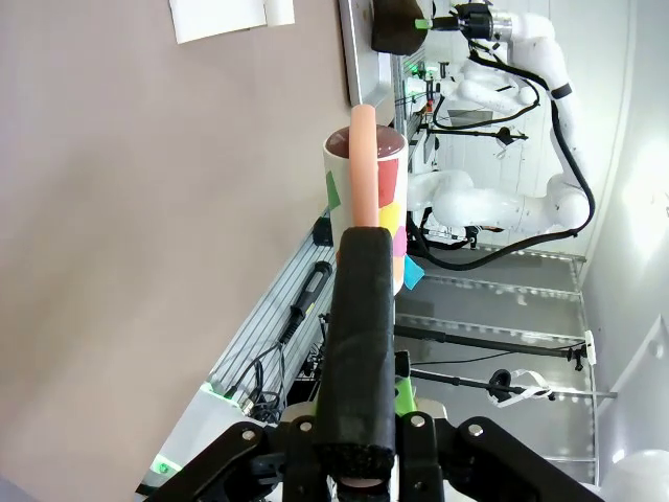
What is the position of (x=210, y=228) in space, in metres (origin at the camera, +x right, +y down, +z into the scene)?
(-0.132, -0.030, 0.387)

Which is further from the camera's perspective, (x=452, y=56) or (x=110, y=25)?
(x=452, y=56)

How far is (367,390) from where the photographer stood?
9.0 cm

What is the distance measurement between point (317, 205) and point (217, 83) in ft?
1.050

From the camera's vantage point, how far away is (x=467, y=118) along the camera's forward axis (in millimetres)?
2670

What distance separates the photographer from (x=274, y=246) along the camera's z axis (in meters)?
0.529

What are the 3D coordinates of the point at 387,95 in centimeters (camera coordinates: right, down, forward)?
(13.4, -41.3, 90.8)

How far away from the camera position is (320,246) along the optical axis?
1.046m

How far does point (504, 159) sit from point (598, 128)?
112.2cm

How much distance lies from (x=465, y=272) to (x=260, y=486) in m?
4.238

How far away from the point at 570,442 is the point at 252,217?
10.958ft

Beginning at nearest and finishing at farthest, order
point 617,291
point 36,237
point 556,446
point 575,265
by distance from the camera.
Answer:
point 36,237
point 556,446
point 617,291
point 575,265

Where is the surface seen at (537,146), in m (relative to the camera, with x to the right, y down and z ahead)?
(2.109, -1.139, 3.443)

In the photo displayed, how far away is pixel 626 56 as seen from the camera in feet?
8.284

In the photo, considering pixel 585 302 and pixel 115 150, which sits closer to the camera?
pixel 115 150

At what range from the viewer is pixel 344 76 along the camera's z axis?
27.00 inches

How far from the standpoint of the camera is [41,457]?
0.197 m

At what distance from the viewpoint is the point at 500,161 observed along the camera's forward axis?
370.4 centimetres

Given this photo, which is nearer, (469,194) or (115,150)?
(115,150)

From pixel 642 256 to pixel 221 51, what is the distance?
3.416 m

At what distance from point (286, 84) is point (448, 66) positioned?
2.747m

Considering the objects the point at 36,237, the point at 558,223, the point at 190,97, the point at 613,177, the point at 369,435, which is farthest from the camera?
the point at 613,177

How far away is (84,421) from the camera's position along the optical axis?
0.797 ft
